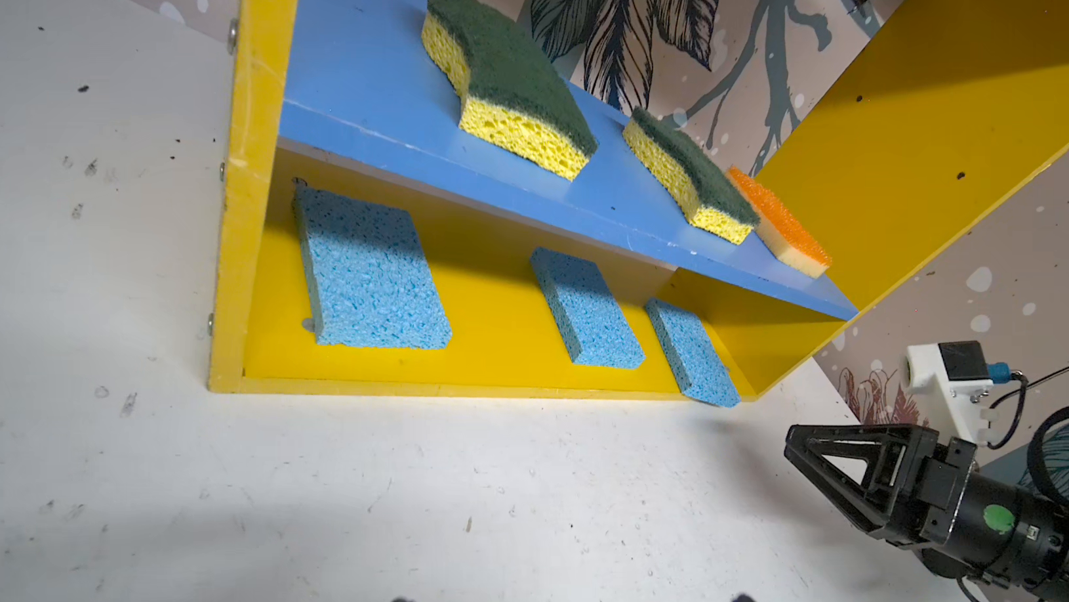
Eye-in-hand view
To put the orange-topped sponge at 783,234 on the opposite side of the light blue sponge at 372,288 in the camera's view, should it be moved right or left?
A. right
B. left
B.
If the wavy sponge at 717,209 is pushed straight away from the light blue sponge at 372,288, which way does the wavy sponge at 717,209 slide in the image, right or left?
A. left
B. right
B.
